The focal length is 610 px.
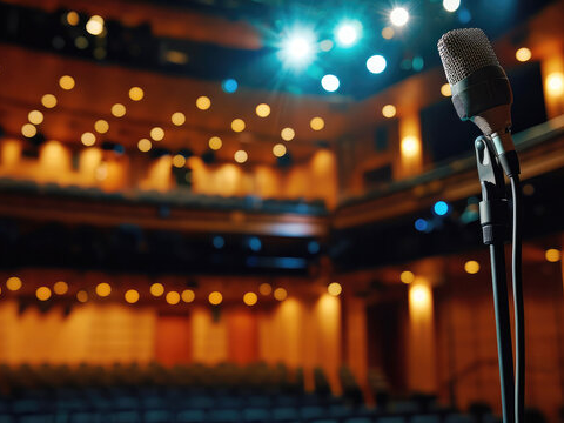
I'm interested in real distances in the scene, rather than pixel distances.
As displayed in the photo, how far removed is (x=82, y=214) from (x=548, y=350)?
9.21 metres

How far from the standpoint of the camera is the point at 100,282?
1348cm

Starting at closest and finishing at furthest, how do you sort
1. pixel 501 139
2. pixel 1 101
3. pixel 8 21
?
1. pixel 501 139
2. pixel 8 21
3. pixel 1 101

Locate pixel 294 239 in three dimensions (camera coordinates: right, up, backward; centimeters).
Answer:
(30, -66, -1472)

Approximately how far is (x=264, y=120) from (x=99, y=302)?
19.2 feet

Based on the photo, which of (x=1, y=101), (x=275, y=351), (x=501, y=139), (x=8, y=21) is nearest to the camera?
(x=501, y=139)

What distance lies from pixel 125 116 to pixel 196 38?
263 centimetres

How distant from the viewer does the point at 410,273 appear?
40.5 ft

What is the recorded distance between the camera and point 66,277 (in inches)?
506

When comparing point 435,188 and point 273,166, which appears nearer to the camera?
point 435,188

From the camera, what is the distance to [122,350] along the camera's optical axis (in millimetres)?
14862

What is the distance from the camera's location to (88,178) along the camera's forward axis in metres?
15.8

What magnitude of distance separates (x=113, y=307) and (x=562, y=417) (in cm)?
998

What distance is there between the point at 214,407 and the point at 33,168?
922 cm

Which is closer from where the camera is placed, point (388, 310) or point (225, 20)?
point (225, 20)

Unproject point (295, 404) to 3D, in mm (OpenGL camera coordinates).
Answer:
(211, -3015, -9545)

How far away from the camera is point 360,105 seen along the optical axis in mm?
13320

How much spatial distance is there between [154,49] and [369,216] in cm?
551

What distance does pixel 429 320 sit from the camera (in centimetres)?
1246

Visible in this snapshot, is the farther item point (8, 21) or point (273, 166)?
point (273, 166)

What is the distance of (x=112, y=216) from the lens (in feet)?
41.6

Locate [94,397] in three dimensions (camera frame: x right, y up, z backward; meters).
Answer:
(-2.89, -2.87, -9.49)

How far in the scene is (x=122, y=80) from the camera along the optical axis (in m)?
12.3
